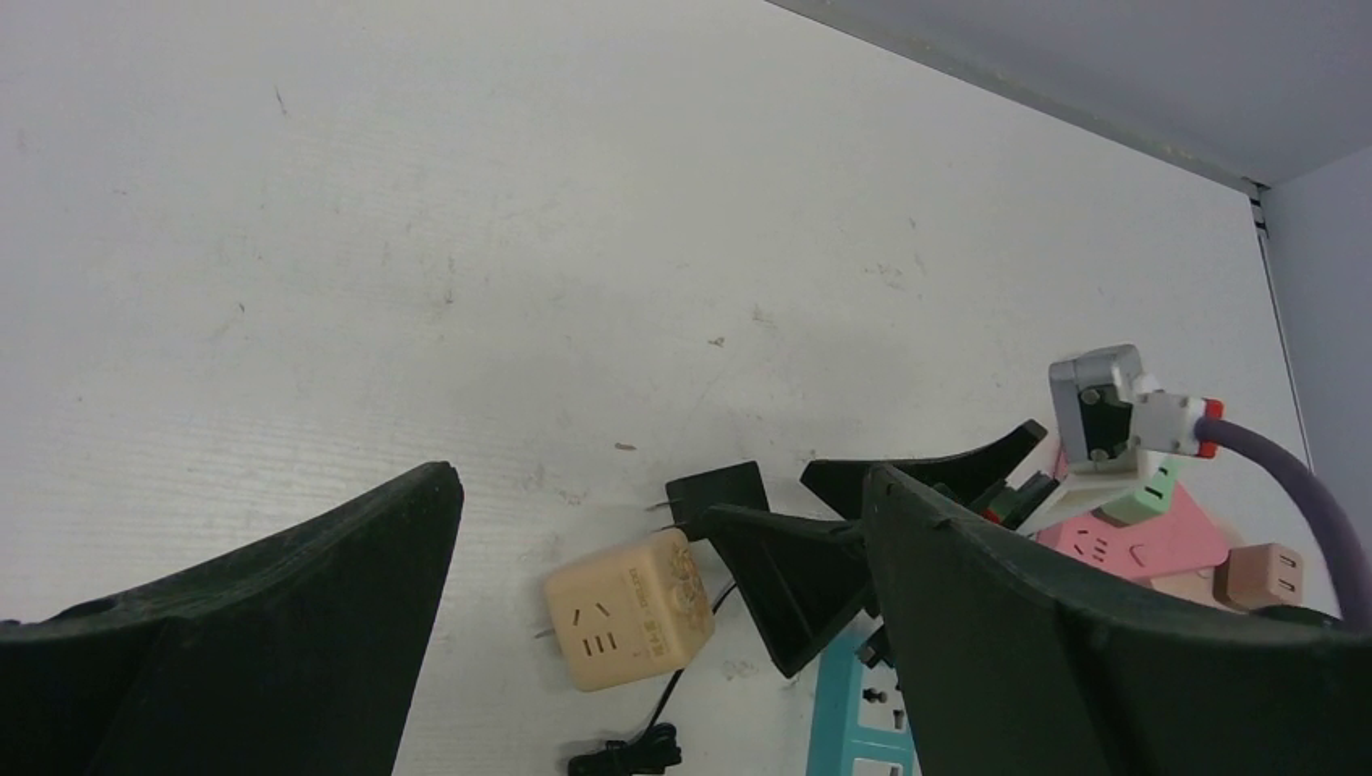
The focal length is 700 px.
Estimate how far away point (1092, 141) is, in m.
0.664
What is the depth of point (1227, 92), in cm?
67.5
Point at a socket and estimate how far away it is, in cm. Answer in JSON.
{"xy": [628, 611], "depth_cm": 30.6}
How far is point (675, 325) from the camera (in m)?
0.429
